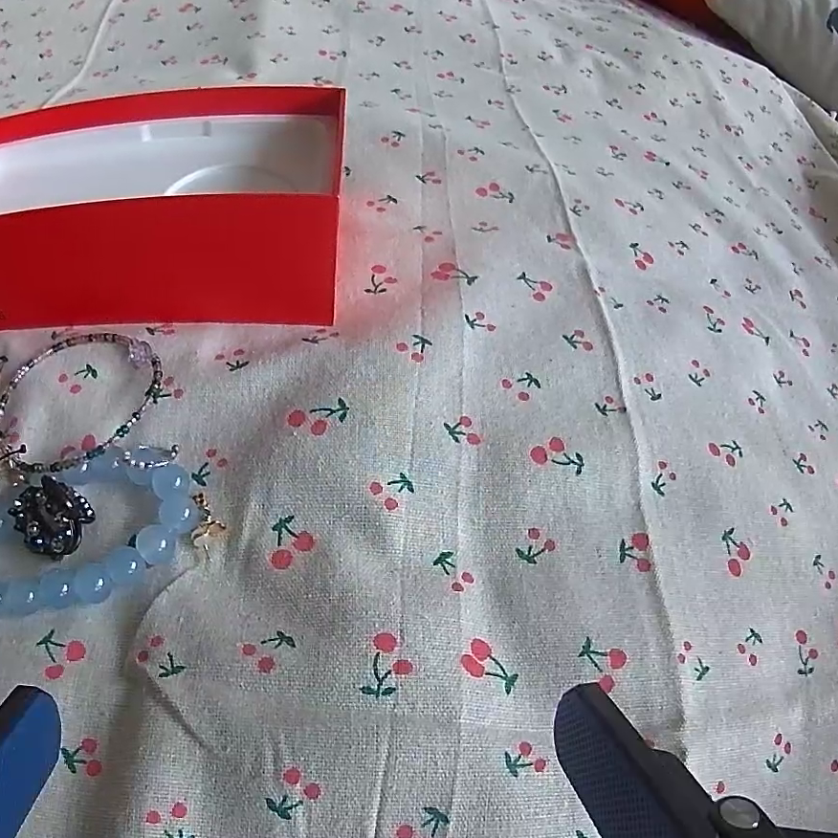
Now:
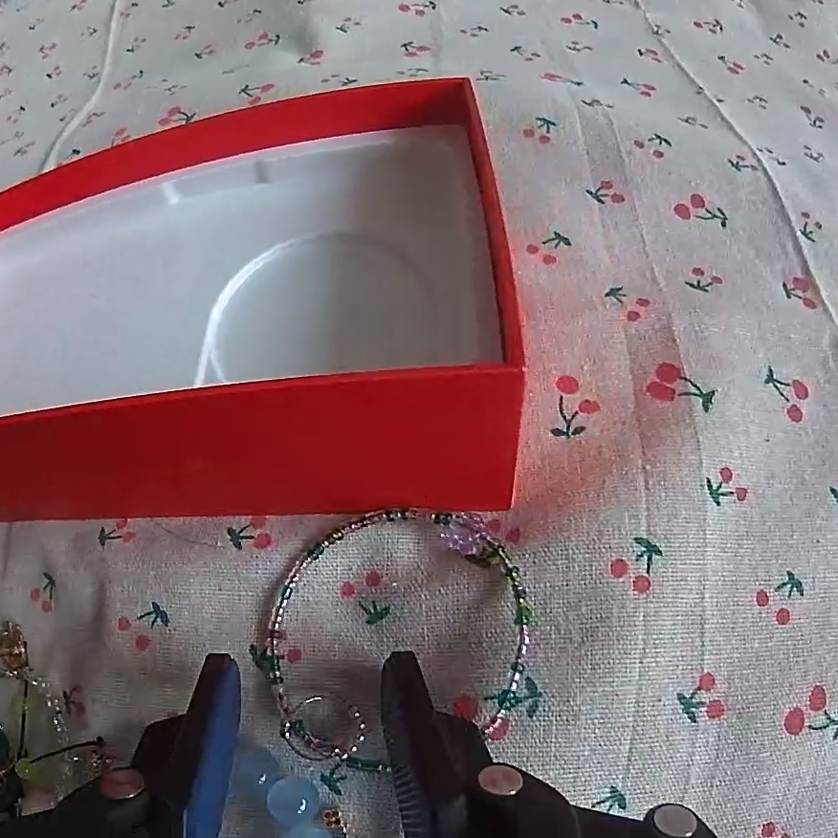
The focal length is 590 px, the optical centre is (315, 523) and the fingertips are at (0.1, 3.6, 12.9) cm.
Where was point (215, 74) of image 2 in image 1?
[175, 77]
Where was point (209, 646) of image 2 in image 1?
[123, 391]
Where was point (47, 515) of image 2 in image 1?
[10, 323]
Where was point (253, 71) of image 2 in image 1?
[204, 79]
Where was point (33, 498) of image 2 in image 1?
[12, 298]
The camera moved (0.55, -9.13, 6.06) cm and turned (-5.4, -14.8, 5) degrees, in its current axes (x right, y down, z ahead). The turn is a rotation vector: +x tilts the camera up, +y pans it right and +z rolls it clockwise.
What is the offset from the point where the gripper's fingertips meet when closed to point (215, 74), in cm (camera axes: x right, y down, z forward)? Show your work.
In image 1: (175, 77)
Lens distortion: too large to triangulate
Depth ≈ 21.3 cm
Right of the camera ≈ -4.6 cm
Down from the camera ≈ -21.0 cm
Offset = (right, down, depth) − fingertips = (-4.6, -21.0, 21.3) − (0.1, 3.6, 12.9) = (-4.7, -24.6, 8.4) cm
Would closing now pinch that exact spot? no
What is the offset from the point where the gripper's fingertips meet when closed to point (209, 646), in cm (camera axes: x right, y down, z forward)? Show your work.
In image 1: (123, 391)
Lens distortion: small
With the camera's turn undone = (123, 391) rotated by (5.4, 14.8, -5) degrees = (266, 350)
Disparity in y = 350 − 646 = -296 px
Pixels from centre = 350 − 523 = -173 px
Depth = (focal length × move down − pixels from centre × move ahead) ÷ disparity = (590 × (-9.13) − (-173) × 6.06) ÷ (-296) = (-5386.7 − (-1048.38)) ÷ (-296) = -4338.32 ÷ (-296) = 14.7 cm
Right of the camera = (x − centre x) × depth ÷ focal length = (209 − 315) × 14.7 ÷ 590 = -2.6 cm
Down from the camera = (y − centre y) × depth ÷ focal length = (646 − 523) × 14.7 ÷ 590 = 3.1 cm
Offset = (right, down, depth) − fingertips = (-2.6, 3.1, 14.7) − (0.1, 3.6, 12.9) = (-2.7, -0.5, 1.8) cm
Would closing now pinch that exact spot? no
